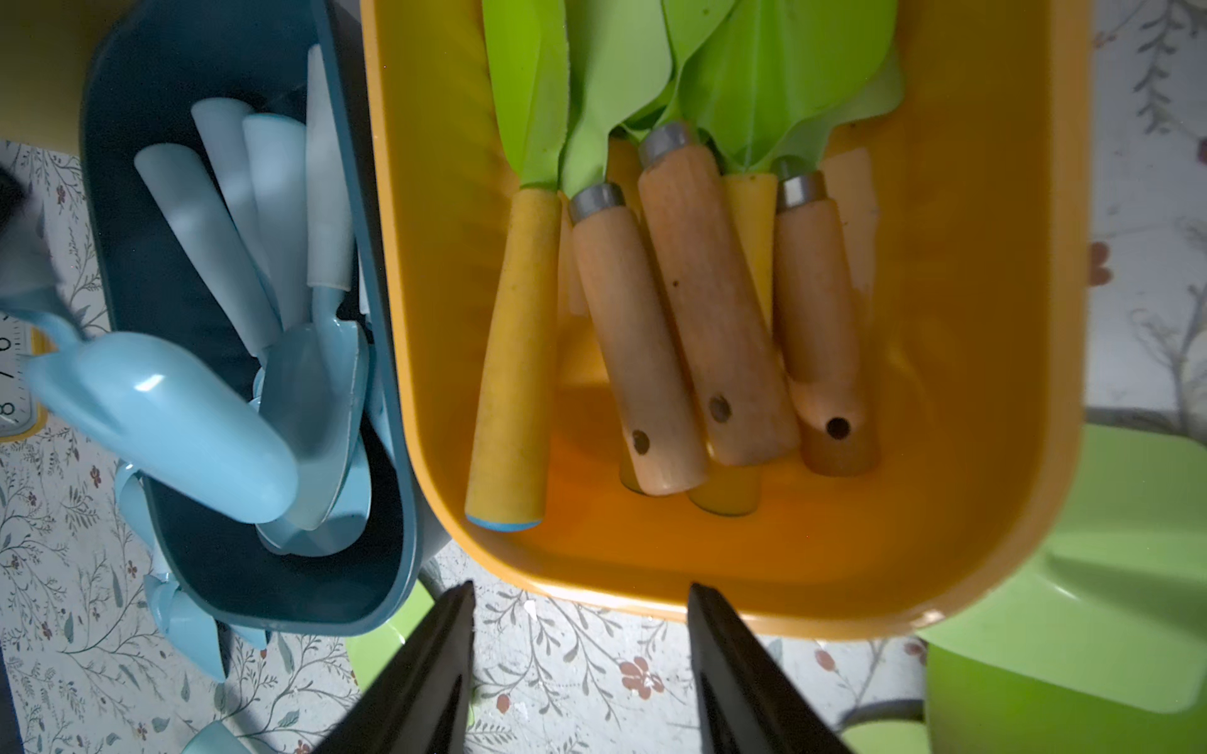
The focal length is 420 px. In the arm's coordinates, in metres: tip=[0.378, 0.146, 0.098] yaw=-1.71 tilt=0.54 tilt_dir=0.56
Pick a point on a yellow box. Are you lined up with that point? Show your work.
Yellow box: pixel (979, 457)
Where the gripper would land: (634, 536)
Offset right in the picture ≈ 0.081 m
Offset up in the picture ≈ 0.033 m
Picture right, in the arm's axes = (cos(yaw), sin(yaw)) = (cos(-1.71), sin(-1.71)) = (-0.139, -0.990)
Picture up, in the arm's axes = (-sin(yaw), cos(yaw)) = (0.990, -0.139)
Move = offset right × picture right + offset up × picture up = 0.081 × (-0.139, -0.990) + 0.033 × (0.990, -0.139) = (0.021, -0.085) m
New position = tip + move = (0.378, 0.146) + (0.021, -0.085) = (0.399, 0.061) m
Length of the move = √(0.021² + (-0.085)²) = 0.088 m
Lined up (within 0.02 m)? 0.088 ≥ 0.02, so no
